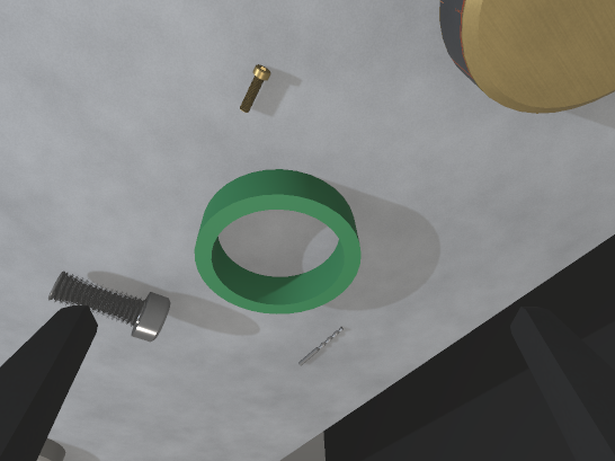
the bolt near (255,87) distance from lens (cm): 17.3
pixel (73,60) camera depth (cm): 16.7
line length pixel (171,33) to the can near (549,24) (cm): 14.6
